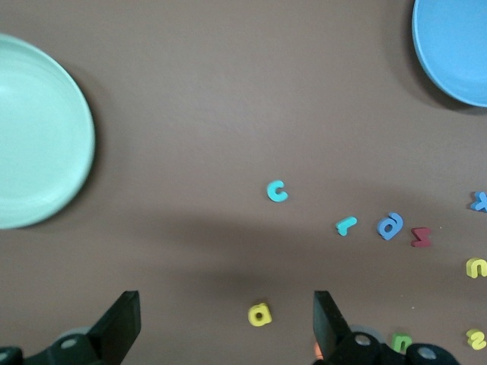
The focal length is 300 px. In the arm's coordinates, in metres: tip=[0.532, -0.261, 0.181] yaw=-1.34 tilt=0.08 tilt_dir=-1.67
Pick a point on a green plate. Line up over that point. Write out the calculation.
Green plate: at (46, 122)
Going straight down, the gripper lands at: (224, 219)
Gap right in the picture ≈ -0.193 m
Gap up in the picture ≈ 0.118 m
Picture right, in the arm's axes = (cos(yaw), sin(yaw)) = (cos(-1.34), sin(-1.34)) = (0.229, -0.973)
Picture up, in the arm's axes = (-sin(yaw), cos(yaw)) = (0.973, 0.229)
Move = gap right * picture right + gap up * picture up = -0.193 * (0.229, -0.973) + 0.118 * (0.973, 0.229) = (0.071, 0.215) m
Target = tip + move = (0.532, -0.261) + (0.071, 0.215) = (0.603, -0.046) m
Length of the move = sqrt(0.071^2 + 0.215^2) = 0.226 m
Lined up to begin with (within 0.02 m)? 0.226 >= 0.02, so no
